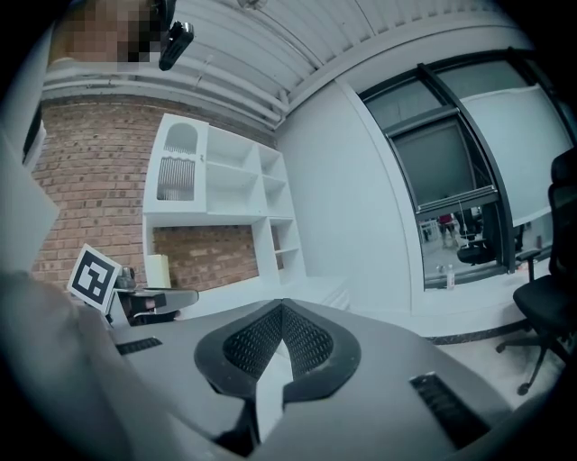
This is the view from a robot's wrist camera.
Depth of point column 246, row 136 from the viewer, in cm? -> around 127.7 centimeters
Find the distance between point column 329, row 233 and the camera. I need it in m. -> around 1.186 meters
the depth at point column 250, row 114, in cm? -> around 116.6 centimeters
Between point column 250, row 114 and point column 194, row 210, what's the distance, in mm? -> around 1279 millimeters
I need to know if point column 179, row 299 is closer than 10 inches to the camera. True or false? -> true
